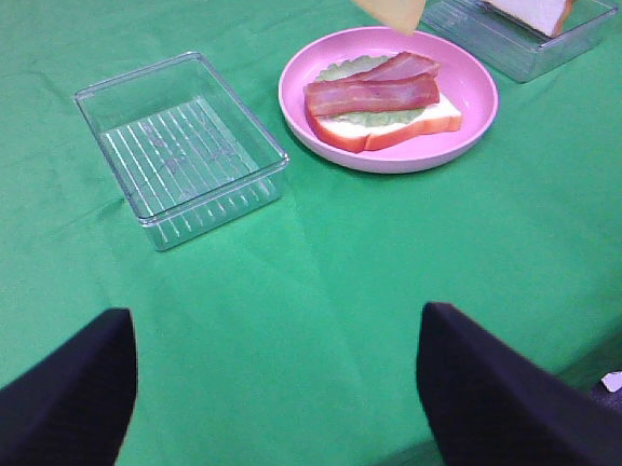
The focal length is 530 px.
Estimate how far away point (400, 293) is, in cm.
40.8
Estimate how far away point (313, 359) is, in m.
0.38
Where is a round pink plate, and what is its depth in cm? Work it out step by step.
Location: (464, 80)
Opposite edges: (280, 99), (497, 99)
Size in pixels = 497 - 280 = 217 px
Actual size: about 20.7 cm
Depth = focal length * actual size / size in pixels = 530 * 20.7 / 217 = 50.6 cm
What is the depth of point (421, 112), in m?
0.51
